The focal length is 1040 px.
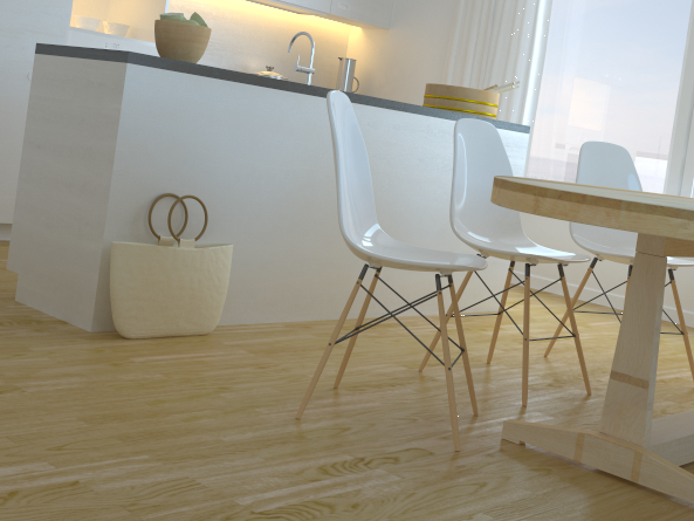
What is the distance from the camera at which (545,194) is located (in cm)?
235

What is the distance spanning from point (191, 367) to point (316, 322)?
1.08 meters

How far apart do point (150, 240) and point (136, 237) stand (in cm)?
6

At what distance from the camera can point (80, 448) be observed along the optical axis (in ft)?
7.84

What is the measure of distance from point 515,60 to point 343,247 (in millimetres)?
2555

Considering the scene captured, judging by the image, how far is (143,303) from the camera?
3.51 meters

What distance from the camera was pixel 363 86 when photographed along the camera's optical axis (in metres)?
7.37

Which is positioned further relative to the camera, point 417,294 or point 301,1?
point 301,1

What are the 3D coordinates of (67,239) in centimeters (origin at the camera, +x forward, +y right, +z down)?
(367, -97, -8)

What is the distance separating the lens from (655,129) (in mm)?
5898

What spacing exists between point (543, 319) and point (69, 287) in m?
2.50

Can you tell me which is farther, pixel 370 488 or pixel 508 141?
pixel 508 141

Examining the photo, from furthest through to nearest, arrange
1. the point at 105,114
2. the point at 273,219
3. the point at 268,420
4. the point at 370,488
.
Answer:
the point at 273,219, the point at 105,114, the point at 268,420, the point at 370,488

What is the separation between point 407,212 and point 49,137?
161 centimetres

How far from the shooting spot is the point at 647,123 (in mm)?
5933

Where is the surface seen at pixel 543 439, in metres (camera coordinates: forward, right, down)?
(2.84, 0.53, 0.48)

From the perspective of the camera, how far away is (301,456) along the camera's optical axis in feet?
8.36

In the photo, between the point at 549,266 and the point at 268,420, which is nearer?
the point at 268,420

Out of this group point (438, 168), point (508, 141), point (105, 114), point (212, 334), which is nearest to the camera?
point (105, 114)

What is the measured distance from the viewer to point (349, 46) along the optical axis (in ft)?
24.5

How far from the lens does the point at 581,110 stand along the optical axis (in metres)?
6.24

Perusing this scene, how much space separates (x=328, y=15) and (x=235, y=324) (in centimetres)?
348

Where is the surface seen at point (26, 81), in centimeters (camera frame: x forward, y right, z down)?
(514, -158, -89)
